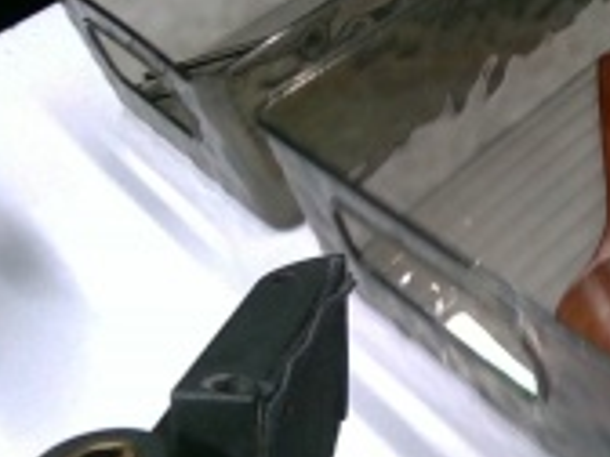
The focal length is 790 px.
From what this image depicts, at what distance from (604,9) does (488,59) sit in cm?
6.7

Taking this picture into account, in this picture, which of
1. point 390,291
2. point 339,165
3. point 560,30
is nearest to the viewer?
point 390,291

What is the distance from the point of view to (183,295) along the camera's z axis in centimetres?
31.5

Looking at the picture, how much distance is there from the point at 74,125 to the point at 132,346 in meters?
0.162

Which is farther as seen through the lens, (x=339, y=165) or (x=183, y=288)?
(x=183, y=288)

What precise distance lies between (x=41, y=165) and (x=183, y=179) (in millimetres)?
85

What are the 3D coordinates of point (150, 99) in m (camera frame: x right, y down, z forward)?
(-0.063, -0.055, 0.358)

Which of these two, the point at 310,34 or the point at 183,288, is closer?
the point at 310,34

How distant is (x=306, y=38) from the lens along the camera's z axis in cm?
28.4

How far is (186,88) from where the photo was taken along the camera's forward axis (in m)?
0.288

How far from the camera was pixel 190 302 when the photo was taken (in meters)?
0.312

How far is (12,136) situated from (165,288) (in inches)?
6.46

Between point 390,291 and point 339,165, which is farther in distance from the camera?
point 339,165

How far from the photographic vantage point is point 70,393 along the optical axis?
0.301 metres

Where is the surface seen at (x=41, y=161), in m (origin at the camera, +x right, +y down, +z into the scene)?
(-0.123, -0.032, 0.414)

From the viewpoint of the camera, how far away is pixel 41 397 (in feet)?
0.998

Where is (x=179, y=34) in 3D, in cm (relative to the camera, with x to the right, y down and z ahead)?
(-6.1, -10.0, 43.0)

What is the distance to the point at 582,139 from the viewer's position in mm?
301

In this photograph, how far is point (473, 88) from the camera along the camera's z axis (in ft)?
0.982

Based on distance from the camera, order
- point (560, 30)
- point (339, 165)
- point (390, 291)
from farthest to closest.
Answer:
point (560, 30) → point (339, 165) → point (390, 291)

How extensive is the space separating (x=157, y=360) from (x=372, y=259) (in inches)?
3.78

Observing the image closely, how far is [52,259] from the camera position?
0.357m

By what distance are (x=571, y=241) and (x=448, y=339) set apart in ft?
0.239
